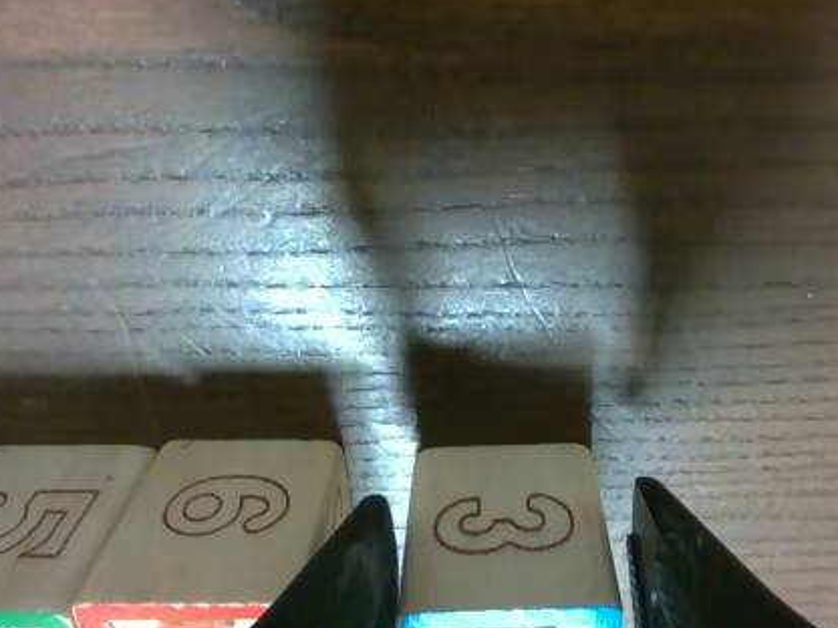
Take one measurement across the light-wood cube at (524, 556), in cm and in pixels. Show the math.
Actual size ≈ 2.8 cm
Edge pixels: (405, 556), (611, 556)
Size in the image = 611 - 405 = 206 px
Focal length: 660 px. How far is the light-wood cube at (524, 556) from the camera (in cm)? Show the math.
Depth = focal length * actual size / size in the image = 660 * 2.8 / 206 = 9.0 cm
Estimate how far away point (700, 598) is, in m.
0.06
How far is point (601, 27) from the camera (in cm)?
7.7
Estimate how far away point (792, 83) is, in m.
0.08
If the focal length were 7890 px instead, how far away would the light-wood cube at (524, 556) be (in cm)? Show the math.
Depth = focal length * actual size / size in the image = 7890 * 2.8 / 206 = 107.2 cm
